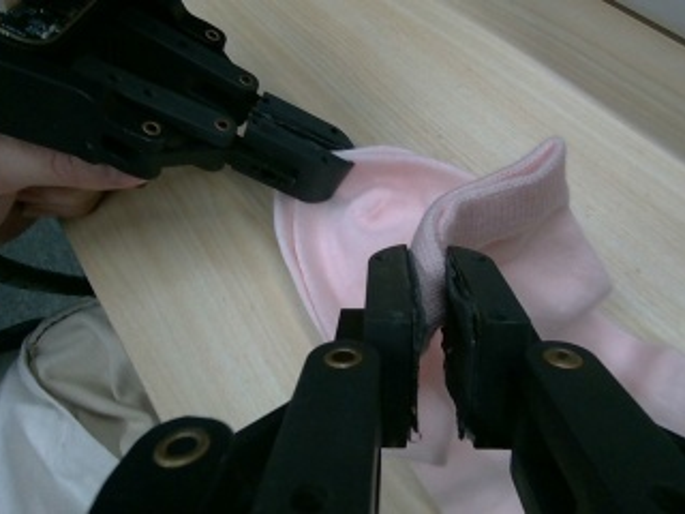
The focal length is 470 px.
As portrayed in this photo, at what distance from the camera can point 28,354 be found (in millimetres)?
256

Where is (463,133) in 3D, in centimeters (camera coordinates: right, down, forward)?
(5.0, -5.1, 18.8)

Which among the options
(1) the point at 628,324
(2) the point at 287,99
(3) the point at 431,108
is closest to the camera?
(1) the point at 628,324

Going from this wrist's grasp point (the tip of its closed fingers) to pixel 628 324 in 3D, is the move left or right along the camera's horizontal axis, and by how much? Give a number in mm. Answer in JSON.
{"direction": "right", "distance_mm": 74}

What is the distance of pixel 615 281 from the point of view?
150 mm

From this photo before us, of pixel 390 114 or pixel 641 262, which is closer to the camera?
pixel 641 262

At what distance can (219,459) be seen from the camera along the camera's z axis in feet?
0.184

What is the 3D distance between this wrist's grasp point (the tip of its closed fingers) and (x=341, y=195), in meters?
0.081

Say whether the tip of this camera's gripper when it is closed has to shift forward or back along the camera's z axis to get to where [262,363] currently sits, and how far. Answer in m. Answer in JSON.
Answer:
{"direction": "forward", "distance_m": 0.064}

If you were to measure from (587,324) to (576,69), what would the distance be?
110mm

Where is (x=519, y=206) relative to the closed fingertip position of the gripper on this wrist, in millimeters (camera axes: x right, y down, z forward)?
(29, -20, 14)

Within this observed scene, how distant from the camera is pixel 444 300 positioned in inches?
3.76

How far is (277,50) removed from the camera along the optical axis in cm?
23.6

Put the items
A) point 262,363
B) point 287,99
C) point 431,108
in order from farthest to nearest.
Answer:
point 287,99
point 431,108
point 262,363

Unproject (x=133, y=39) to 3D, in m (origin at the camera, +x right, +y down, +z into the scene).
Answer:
(-0.069, -0.073, 0.162)

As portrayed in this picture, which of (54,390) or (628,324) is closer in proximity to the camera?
(628,324)

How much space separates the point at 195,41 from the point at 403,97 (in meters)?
0.086

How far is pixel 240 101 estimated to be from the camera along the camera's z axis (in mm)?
177

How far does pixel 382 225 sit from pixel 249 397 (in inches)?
3.11

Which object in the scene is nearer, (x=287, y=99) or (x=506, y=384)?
(x=506, y=384)

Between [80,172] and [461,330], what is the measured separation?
0.473 feet

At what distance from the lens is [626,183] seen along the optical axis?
0.162m

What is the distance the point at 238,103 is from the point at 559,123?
0.411 ft

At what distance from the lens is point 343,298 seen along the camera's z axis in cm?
17.0

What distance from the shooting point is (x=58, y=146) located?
0.155 meters

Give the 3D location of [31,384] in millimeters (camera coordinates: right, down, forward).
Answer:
(-151, 62, 242)

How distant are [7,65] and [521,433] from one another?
6.15 inches
